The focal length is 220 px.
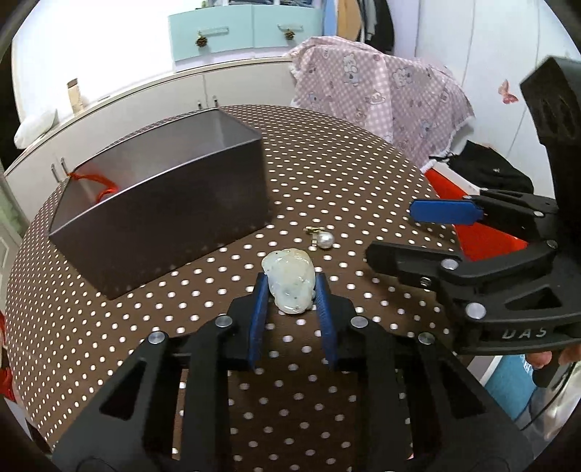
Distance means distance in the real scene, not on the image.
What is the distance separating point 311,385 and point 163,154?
199mm

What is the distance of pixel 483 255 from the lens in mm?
715

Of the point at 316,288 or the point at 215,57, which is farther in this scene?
the point at 215,57

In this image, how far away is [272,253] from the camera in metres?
0.133

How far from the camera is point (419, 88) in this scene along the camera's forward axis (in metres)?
0.654

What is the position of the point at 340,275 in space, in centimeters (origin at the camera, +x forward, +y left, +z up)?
(13.4, -3.0, -3.1)

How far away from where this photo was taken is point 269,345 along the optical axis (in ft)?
0.339

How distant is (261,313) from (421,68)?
973 mm

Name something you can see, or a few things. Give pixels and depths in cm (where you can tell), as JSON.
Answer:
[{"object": "pearl earring", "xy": [323, 239], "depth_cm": 14.4}, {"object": "pale jade pendant", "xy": [290, 281], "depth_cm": 11.8}, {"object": "dark open box", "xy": [163, 203], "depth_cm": 10.3}, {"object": "red cord", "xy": [109, 181]}]

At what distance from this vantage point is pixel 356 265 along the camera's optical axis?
13.9 centimetres

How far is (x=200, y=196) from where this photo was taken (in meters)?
0.114

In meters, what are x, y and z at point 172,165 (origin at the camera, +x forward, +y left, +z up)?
(0.176, 0.107, 0.053)

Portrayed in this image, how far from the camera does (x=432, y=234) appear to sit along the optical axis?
0.158 metres

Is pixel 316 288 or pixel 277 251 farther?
pixel 277 251

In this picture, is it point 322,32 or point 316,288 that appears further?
point 322,32

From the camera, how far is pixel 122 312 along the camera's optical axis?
4.19 inches

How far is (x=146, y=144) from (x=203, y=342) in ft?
0.538

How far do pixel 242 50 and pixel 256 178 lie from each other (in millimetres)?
1011
